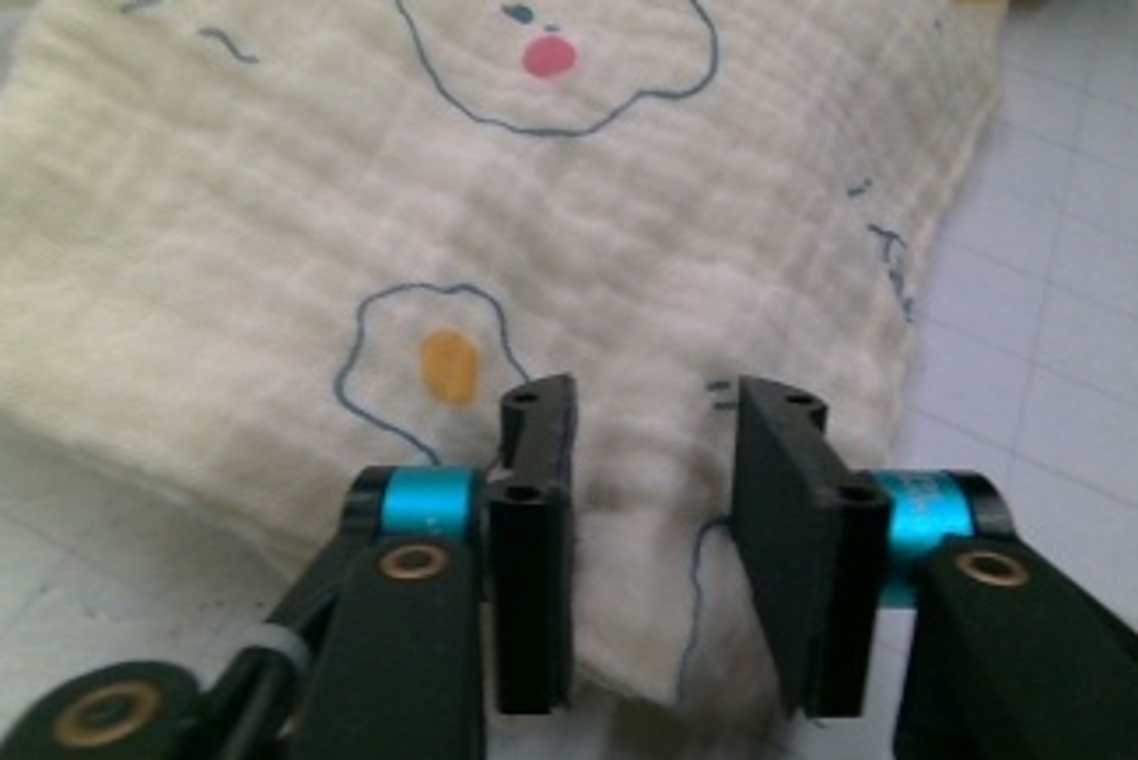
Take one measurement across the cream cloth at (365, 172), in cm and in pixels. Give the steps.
True size ≈ 13.7 cm
Endpoints: (19, 42), (903, 375)
Size in pixels = √((903 - 19)² + (375 - 42)²) = 945 px
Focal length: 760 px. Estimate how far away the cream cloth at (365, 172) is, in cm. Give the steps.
Depth = focal length · true size / size in pixels = 760 · 13.7 / 945 = 11.0 cm
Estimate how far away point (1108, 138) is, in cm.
16.9
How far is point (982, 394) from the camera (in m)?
0.133
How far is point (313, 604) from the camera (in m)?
0.070
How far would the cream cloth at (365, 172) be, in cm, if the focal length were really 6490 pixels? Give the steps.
Depth = focal length · true size / size in pixels = 6490 · 13.7 / 945 = 94.1 cm
